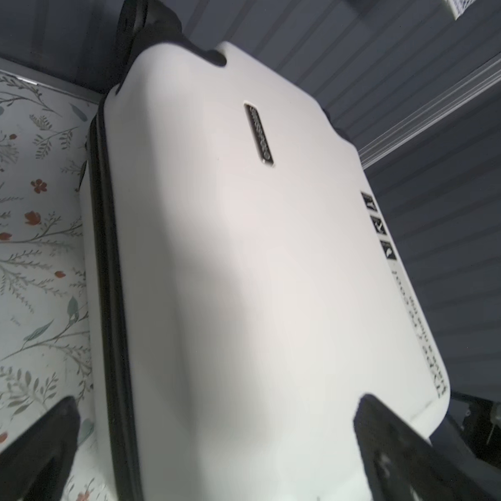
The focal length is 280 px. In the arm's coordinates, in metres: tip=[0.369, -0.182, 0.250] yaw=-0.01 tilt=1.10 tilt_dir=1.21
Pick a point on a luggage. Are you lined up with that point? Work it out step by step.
Luggage: pixel (256, 317)
Spot straight below the gripper: (70, 423)
Gap right in the image: about 0.043 m
Gap up in the image: about 0.043 m
Image right, in the arm's axes = (cos(yaw), sin(yaw)) = (cos(-0.01), sin(-0.01)) = (1.000, -0.010)
Image up, in the arm's axes = (-sin(yaw), cos(yaw)) = (0.010, 1.000)
Move = gap right * image right + gap up * image up = 0.043 * (1.000, -0.010) + 0.043 * (0.010, 1.000) = (0.043, 0.043) m
Goal = tip + move = (0.369, -0.182) + (0.043, 0.043) = (0.412, -0.139) m
Distance to move = sqrt(0.043^2 + 0.043^2) = 0.061 m
Lined up (within 0.02 m)? 0.061 >= 0.02, so no
